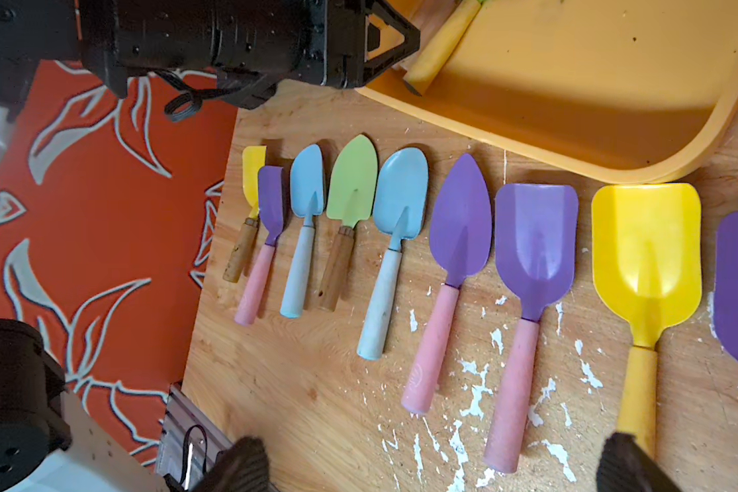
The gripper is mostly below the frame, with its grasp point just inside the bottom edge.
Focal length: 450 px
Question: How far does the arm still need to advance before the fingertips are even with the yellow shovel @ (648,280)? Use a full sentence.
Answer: The gripper's remaining advance to be level with the yellow shovel @ (648,280) is 18.8 cm.

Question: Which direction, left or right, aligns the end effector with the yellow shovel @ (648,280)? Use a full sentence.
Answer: With the gripper as reference, the yellow shovel @ (648,280) sits to the right.

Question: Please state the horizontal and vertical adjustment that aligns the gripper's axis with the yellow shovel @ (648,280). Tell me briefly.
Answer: It's 14.4 cm right and 8.9 cm down.

